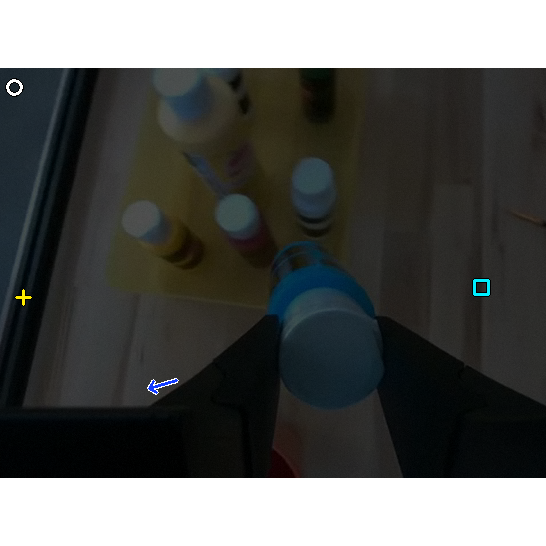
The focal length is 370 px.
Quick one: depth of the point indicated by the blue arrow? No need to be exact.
Approximately 338 millimetres

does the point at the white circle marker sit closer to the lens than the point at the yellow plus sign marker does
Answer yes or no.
No

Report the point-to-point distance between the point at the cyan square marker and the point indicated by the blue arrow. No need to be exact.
Approximately 309 millimetres

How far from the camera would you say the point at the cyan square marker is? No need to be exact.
Approximately 310 millimetres

